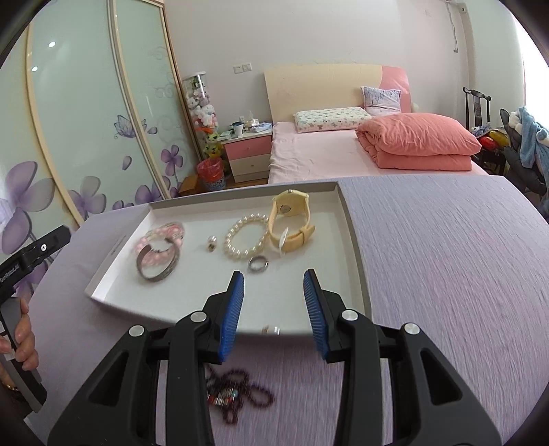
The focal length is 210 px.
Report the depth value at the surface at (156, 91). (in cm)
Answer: 137.8
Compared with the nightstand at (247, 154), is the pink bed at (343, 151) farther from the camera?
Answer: No.
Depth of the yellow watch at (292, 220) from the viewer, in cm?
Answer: 27.7
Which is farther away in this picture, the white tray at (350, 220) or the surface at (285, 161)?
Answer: surface at (285, 161)
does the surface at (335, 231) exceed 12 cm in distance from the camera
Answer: Yes.
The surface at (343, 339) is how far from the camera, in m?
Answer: 0.068
